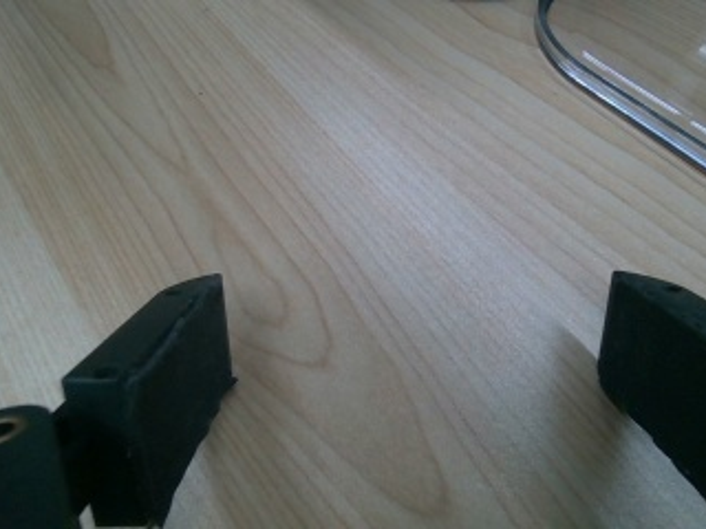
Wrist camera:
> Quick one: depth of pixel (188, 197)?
4.9 inches
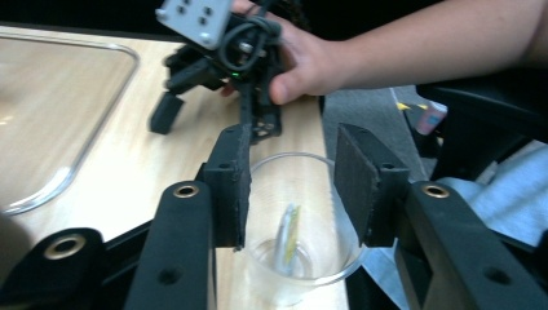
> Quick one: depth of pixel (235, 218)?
3.4 inches
